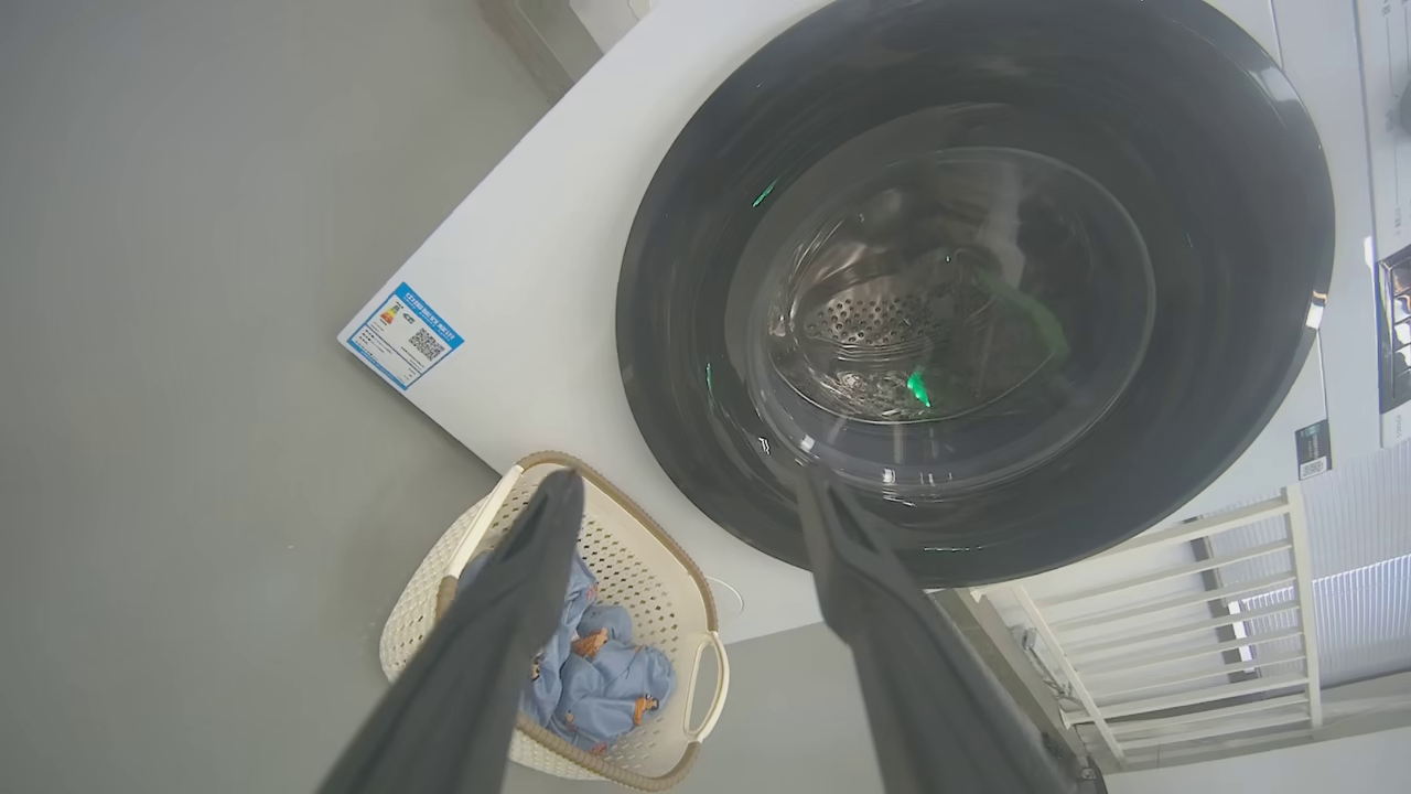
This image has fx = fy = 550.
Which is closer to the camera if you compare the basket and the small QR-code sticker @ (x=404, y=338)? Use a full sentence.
Of the basket and the small QR-code sticker @ (x=404, y=338), the one in front from the camera's view is the small QR-code sticker.
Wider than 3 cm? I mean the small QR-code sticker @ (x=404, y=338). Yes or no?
Yes.
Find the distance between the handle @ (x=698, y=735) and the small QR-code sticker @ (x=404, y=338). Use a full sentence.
The distance of the handle @ (x=698, y=735) from the small QR-code sticker @ (x=404, y=338) is about 43.7 cm.
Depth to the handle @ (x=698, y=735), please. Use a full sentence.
The distance between the lens and the handle @ (x=698, y=735) is 48.6 cm.
